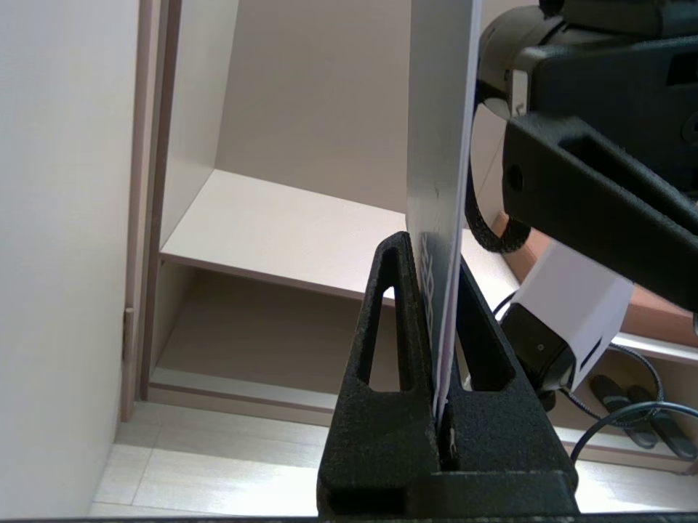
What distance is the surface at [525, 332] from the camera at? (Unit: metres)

0.40 m

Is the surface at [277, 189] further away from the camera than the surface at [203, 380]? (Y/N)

Y

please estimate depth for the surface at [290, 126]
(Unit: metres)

1.21 m

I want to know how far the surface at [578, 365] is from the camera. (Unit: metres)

0.39 m

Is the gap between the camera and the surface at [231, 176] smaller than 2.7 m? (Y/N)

Y

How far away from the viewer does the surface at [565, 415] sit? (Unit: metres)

1.23 m

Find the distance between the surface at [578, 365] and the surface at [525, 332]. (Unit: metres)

0.05 m

